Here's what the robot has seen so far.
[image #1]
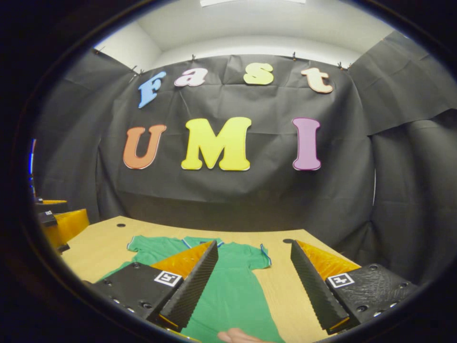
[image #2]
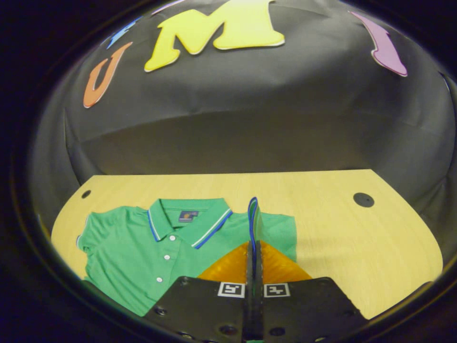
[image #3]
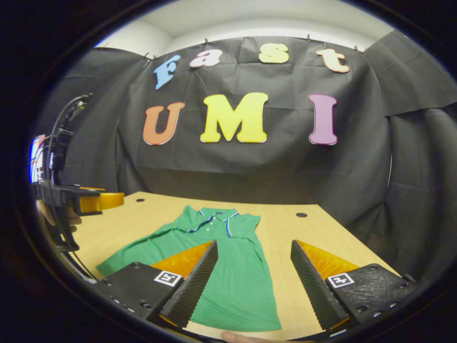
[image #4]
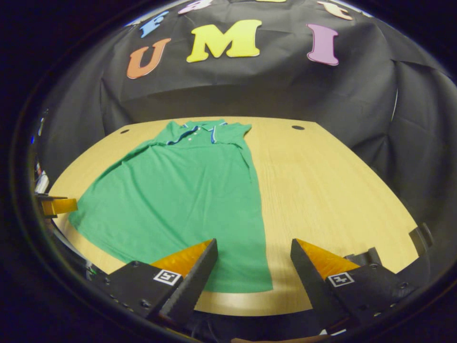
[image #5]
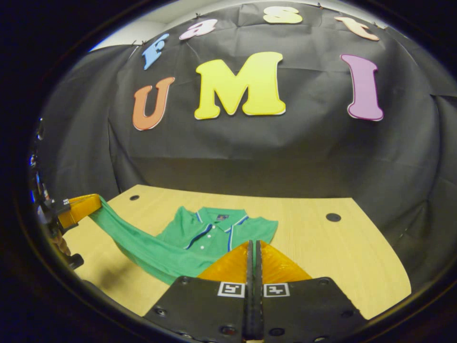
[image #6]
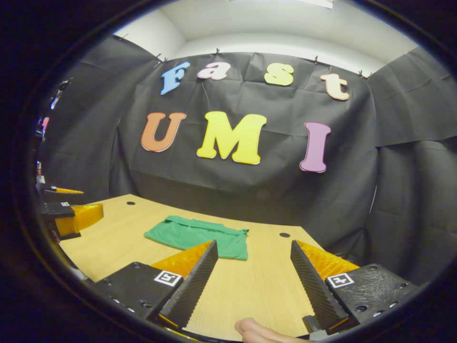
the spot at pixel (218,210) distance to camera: 0.821 m.
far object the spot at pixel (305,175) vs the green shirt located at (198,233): The spot at pixel (305,175).
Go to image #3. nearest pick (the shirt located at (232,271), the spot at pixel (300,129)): The shirt located at (232,271).
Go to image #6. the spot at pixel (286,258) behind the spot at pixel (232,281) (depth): 0.116 m.
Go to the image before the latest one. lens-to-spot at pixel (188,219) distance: 0.452 m.
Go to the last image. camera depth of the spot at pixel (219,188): 0.802 m.
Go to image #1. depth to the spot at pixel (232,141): 0.765 m.
